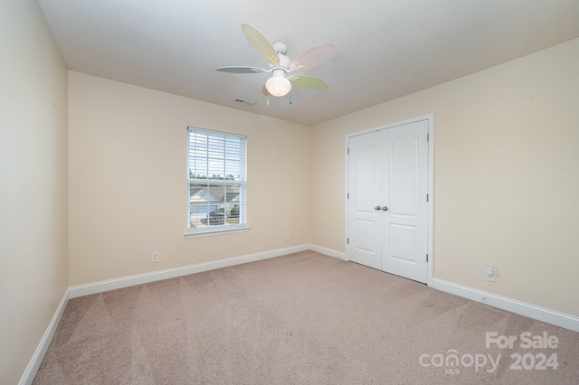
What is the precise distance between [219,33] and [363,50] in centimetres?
131

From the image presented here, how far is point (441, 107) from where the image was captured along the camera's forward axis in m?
2.95

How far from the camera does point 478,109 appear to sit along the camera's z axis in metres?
2.65

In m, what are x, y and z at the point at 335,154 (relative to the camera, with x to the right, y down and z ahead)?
(0.84, -0.71, 4.39)

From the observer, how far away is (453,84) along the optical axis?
2.83 meters

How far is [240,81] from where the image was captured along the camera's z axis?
9.42 feet

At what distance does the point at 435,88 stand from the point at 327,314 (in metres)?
2.99

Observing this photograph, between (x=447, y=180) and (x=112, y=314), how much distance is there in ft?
12.9

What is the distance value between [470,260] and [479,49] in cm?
219

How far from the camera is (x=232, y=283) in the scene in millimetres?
3121

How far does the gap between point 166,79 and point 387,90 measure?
9.14 feet

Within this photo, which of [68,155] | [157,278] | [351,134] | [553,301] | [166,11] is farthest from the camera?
[351,134]

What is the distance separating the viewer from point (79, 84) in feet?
8.80

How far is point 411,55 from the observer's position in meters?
2.33

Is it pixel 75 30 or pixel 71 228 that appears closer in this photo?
pixel 75 30

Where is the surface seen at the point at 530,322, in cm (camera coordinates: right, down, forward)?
(224, 120, 221)

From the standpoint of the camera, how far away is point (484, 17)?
71.3 inches

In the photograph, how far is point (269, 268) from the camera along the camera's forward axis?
3695mm

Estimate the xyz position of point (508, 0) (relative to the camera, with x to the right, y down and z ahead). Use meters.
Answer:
(1.52, -1.33, 1.65)

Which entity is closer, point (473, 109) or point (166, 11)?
point (166, 11)

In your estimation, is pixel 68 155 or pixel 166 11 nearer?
pixel 166 11

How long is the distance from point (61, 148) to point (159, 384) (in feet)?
7.76

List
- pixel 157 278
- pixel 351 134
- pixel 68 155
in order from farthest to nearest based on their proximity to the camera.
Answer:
pixel 351 134
pixel 157 278
pixel 68 155
